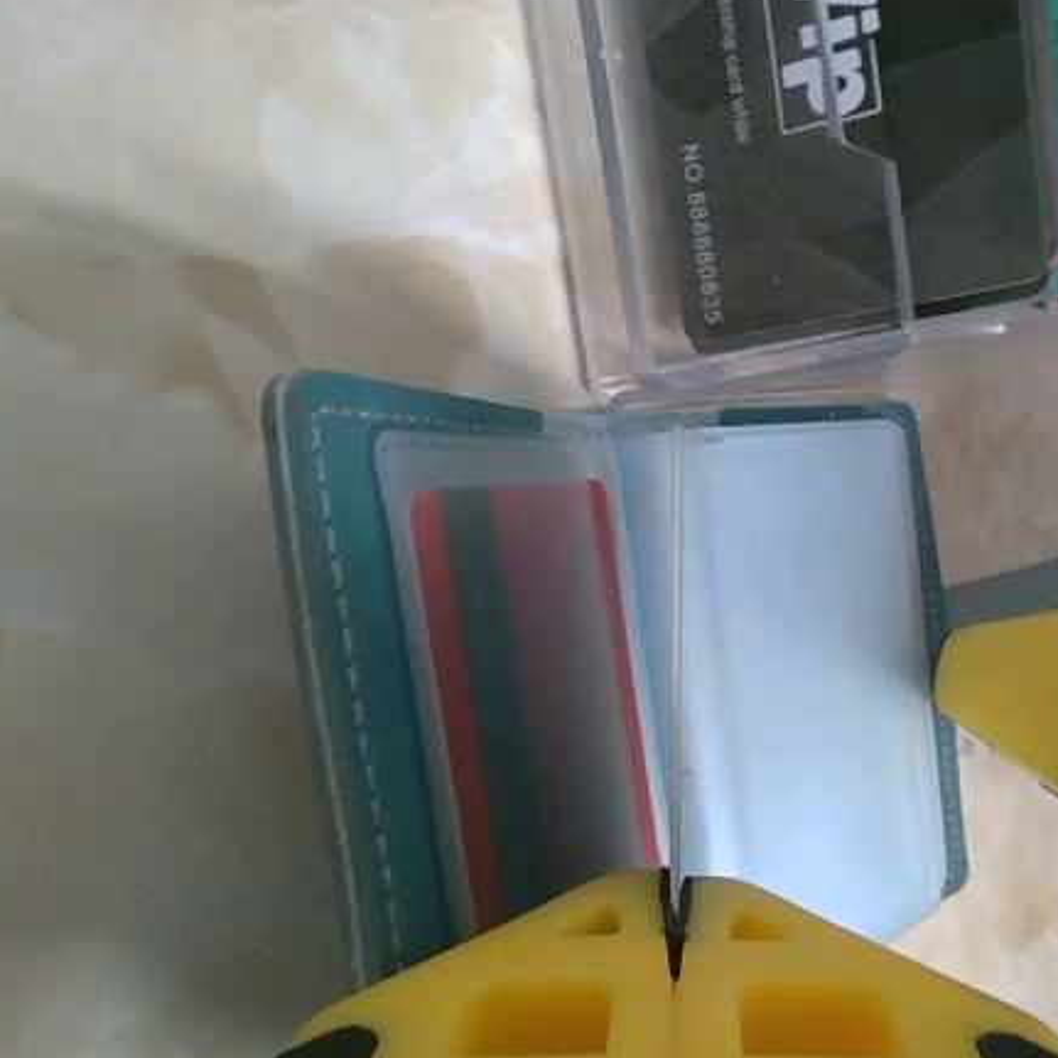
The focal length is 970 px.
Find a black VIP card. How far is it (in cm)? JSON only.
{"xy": [786, 224], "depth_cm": 14.3}
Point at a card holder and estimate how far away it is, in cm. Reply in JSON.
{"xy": [529, 592], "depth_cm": 11.6}
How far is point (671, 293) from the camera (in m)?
0.160
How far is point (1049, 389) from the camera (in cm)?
26.5
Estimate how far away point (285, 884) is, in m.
0.113
